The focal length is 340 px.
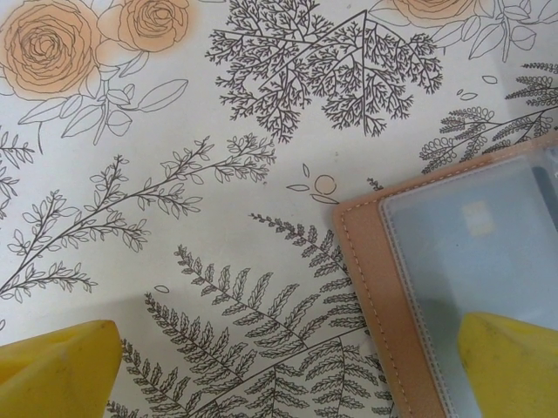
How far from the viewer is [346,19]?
12.6cm

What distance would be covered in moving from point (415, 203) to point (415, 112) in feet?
0.110

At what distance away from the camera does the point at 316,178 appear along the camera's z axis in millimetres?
121

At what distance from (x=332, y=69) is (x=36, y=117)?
0.366 feet

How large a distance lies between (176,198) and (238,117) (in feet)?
0.122

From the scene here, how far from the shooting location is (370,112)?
12.3 cm

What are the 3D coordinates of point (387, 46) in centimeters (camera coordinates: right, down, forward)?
(3.9, -6.0, 12.5)

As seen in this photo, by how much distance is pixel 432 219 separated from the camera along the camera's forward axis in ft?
0.381

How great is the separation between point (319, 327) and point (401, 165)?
0.064 meters

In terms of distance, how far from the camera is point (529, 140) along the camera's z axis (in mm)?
119

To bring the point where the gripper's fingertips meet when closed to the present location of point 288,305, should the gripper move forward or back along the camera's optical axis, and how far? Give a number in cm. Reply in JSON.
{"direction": "forward", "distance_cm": 2.4}

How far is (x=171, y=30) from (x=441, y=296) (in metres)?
0.137

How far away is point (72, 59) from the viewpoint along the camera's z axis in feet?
0.416

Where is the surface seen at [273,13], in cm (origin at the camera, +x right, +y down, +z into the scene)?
(-0.3, -7.4, 12.7)

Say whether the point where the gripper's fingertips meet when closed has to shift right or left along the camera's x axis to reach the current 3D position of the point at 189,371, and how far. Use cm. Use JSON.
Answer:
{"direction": "left", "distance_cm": 3.4}

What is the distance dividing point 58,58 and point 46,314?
9.5 centimetres

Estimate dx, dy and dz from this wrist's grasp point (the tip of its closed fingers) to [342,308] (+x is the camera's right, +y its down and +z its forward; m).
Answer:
(0.019, 0.000, 0.024)

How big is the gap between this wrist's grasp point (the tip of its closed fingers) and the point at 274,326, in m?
0.025

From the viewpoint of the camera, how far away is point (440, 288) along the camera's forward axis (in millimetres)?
113

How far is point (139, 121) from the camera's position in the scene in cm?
12.4

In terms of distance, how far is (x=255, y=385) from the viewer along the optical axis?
0.116 meters

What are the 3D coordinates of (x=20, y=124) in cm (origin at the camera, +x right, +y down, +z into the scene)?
(-9.7, -3.2, 12.5)
